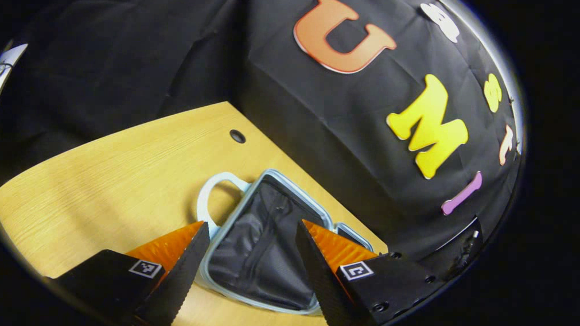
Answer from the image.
Prompt: Guess how far the suitcase at (268, 175) is from the lens. No need to be exact. Reply in plain English.
Response: The suitcase at (268, 175) appears at a camera distance of 36 cm.

Prompt: Need the closer of the point at (215, 163) and the table at (111, 181) to the camera. Reply in plain English.
Response: Comparing the point at (215, 163) with the table at (111, 181), the nearer to the camera is the table at (111, 181).

Prompt: Give me the direct distance from the table at (111, 181) to the point at (329, 58). No need to be exact. Reply in plain English.
Response: Between the table at (111, 181) and the point at (329, 58), the distance is 58 cm.

Prompt: Tell me which of the point at (111, 202) and the point at (189, 99) sits nearer to the lens. Reply in plain English.
Response: Comparing the point at (111, 202) and the point at (189, 99), the smaller distance from the camera belongs to the point at (111, 202).

Prompt: Work out how far the point at (158, 165) is from the camera's viewpoint. No need to be exact. Reply in plain English.
Response: The camera is separated from the point at (158, 165) by 22 cm.

Prompt: Depth comparison between the point at (222, 101) and the point at (223, 62): which is farther? Reply in plain English.
Response: Of the point at (222, 101) and the point at (223, 62), the one farther from the camera is the point at (222, 101).

Prompt: Tell me how far into the scene the point at (329, 58) sits, measured from the camera. No need to be exact. Reply in plain English.
Response: The estimated depth of the point at (329, 58) from the camera is 43 cm.

Prompt: If you measured straight from the suitcase at (268, 175) to the point at (222, 101) with a ruler, what would you get? No need to be exact. Reply in plain English.
Response: The Euclidean distance from the suitcase at (268, 175) to the point at (222, 101) measures 36 cm.

